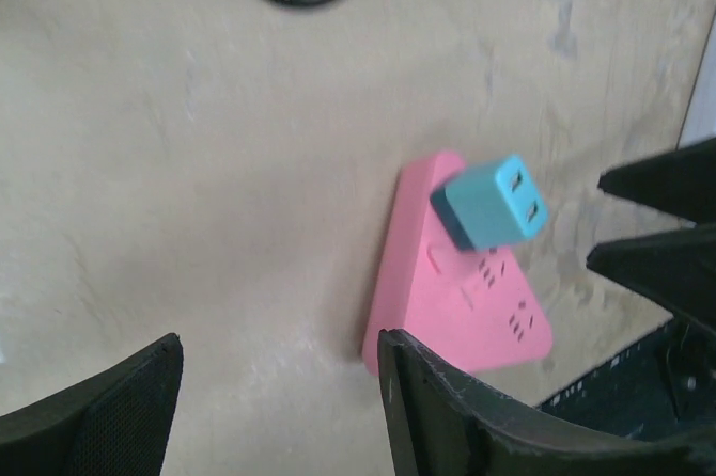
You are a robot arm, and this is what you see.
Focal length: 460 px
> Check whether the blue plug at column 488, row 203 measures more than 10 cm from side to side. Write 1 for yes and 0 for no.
0
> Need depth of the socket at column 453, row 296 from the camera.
approx. 25.7 cm
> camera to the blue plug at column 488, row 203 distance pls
approx. 22.5 cm
